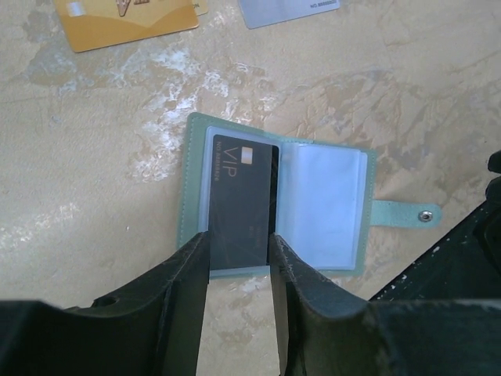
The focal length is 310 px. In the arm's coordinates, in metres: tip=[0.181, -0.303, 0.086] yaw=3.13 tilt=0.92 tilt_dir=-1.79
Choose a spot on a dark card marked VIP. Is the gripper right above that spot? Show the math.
Dark card marked VIP: at (239, 197)
Spot straight below the gripper: (222, 232)
Error right in the image ≈ 0.012 m
Error up in the image ≈ 0.023 m
Image right, in the arm's axes = (cos(yaw), sin(yaw)) = (cos(3.13), sin(3.13)) = (-1.000, 0.012)
Image up, in the arm's axes = (-sin(yaw), cos(yaw)) = (-0.012, -1.000)
Move = error right · image right + error up · image up = 0.012 · (-1.000, 0.012) + 0.023 · (-0.012, -1.000) = (-0.012, -0.023) m
Target = tip + move = (0.181, -0.303) + (-0.012, -0.023) = (0.169, -0.326) m
Length of the move = √((-0.012)² + (-0.023)²) = 0.026 m
Lined up (within 0.02 m)? 0.026 ≥ 0.02, so no
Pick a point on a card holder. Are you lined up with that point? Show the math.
Card holder: at (327, 205)
Spot straight below the gripper: (222, 232)
Error right in the image ≈ 0.083 m
Error up in the image ≈ 0.018 m
Image right, in the arm's axes = (cos(yaw), sin(yaw)) = (cos(3.13), sin(3.13)) = (-1.000, 0.012)
Image up, in the arm's axes = (-sin(yaw), cos(yaw)) = (-0.012, -1.000)
Move = error right · image right + error up · image up = 0.083 · (-1.000, 0.012) + 0.018 · (-0.012, -1.000) = (-0.083, -0.017) m
Target = tip + move = (0.181, -0.303) + (-0.083, -0.017) = (0.098, -0.320) m
Length of the move = √((-0.083)² + (-0.017)²) = 0.085 m
Lined up (within 0.02 m)? 0.085 ≥ 0.02, so no
